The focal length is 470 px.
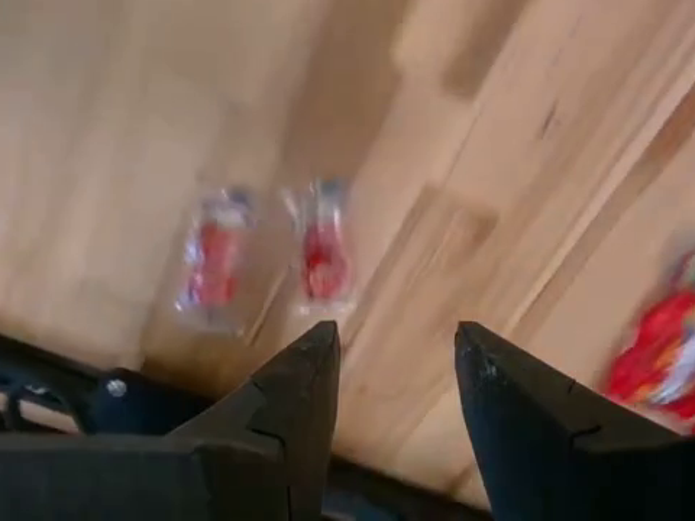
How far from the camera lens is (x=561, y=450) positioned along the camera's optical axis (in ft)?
0.20

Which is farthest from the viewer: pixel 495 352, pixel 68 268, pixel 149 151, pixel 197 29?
pixel 68 268

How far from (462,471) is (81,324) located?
250mm

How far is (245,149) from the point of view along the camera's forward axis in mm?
222

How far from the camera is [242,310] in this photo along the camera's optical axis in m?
0.26

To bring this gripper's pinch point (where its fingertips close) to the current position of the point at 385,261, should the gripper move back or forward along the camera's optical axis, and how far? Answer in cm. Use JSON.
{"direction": "forward", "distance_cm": 13.7}

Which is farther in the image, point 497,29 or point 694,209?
point 694,209

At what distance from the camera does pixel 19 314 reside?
0.836 ft

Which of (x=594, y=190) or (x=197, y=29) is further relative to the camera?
(x=594, y=190)

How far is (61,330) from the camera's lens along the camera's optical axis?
25.9 centimetres

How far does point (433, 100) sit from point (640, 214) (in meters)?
0.13

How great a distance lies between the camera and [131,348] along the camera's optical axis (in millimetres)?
264

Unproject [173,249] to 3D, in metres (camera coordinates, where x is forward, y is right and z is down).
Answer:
(0.241, -0.089, -0.005)

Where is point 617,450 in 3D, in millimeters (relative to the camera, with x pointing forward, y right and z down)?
(52, 31, 22)

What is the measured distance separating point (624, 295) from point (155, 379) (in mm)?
271

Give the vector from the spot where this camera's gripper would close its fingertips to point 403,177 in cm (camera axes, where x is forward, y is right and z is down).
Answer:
(12.0, 1.4, -6.0)

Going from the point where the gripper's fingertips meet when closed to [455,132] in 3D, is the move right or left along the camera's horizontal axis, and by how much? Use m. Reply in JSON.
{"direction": "right", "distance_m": 0.038}

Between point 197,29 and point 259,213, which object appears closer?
point 197,29

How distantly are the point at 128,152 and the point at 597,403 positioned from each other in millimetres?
220

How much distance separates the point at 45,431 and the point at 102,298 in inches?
3.44

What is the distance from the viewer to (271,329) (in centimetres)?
26.1

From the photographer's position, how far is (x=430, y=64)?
208 mm

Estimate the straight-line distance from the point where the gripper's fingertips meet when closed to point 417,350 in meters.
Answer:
0.17

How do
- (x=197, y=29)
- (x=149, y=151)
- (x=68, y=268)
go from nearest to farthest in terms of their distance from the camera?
(x=197, y=29) → (x=149, y=151) → (x=68, y=268)

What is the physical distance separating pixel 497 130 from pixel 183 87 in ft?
0.48

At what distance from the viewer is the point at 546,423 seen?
0.06 m

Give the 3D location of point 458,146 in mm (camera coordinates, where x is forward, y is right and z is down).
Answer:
(223, 53, -54)
